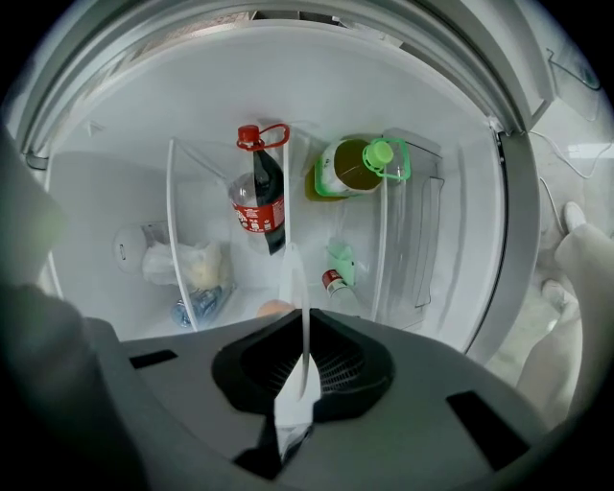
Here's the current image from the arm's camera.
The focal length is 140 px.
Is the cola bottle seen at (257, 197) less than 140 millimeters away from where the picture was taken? No.
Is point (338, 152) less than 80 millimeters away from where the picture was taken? No.
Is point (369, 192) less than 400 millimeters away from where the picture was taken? Yes.
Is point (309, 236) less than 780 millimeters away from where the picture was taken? Yes.
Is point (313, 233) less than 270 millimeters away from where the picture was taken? No.
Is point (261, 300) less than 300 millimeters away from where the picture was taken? No.
